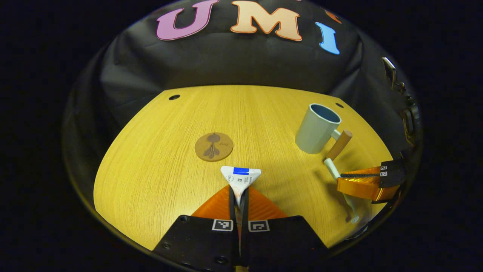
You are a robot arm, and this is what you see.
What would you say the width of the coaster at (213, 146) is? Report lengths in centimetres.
8.4 centimetres

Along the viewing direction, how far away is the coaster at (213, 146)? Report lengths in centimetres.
25.0 centimetres

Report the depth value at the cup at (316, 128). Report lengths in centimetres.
20.1 centimetres

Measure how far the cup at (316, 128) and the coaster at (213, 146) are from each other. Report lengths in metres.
0.214 metres

